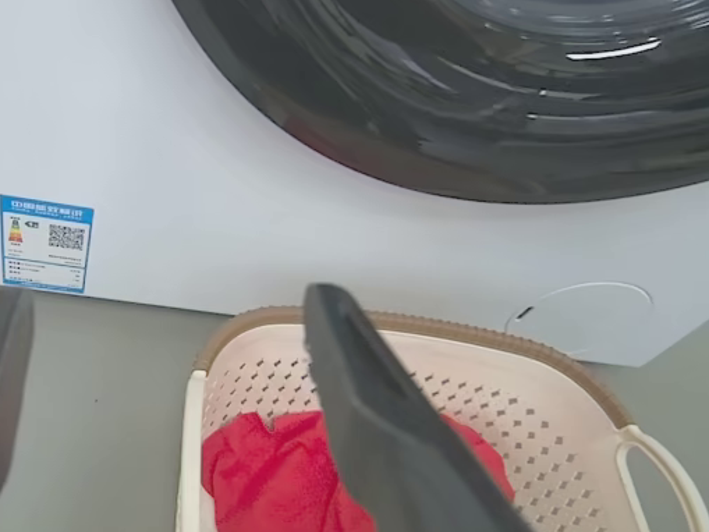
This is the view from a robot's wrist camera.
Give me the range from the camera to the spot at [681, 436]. 770 mm
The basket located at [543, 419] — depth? 583 mm
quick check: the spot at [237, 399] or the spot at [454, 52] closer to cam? the spot at [454, 52]
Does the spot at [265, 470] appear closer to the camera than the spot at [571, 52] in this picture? no
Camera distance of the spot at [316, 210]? 524 mm
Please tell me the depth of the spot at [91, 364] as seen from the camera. 541 mm
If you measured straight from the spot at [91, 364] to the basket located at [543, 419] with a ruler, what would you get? 363 mm
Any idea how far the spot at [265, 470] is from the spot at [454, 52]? 321 mm
